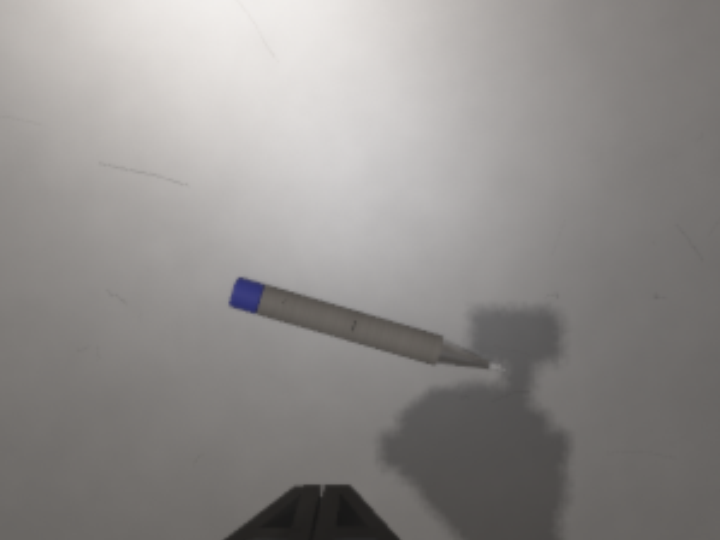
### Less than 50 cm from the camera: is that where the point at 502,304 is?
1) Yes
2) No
1) Yes

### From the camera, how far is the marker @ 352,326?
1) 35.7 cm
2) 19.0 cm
1) 35.7 cm

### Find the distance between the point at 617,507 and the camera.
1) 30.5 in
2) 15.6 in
2) 15.6 in

